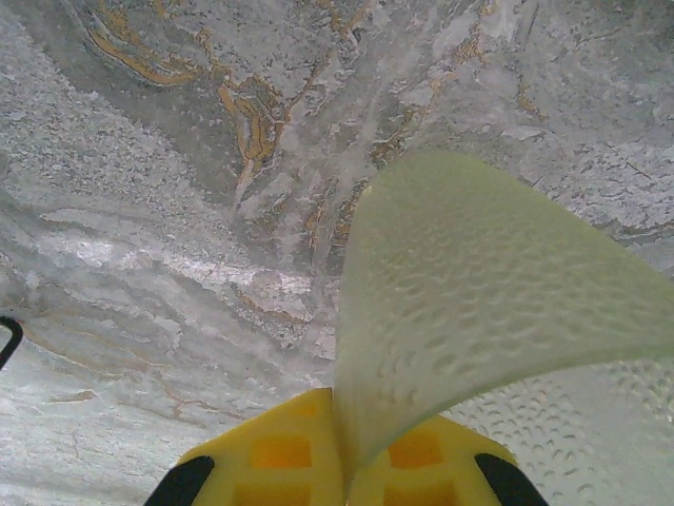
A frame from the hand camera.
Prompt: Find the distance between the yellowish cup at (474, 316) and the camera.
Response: 0.06m

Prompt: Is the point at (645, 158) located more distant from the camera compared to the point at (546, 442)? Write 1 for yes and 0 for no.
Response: 1

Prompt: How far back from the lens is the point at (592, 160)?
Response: 0.16m

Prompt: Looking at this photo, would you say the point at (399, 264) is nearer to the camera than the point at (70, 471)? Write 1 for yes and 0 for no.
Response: 1

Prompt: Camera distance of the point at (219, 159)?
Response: 0.16m

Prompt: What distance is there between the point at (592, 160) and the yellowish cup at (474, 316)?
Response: 0.13m

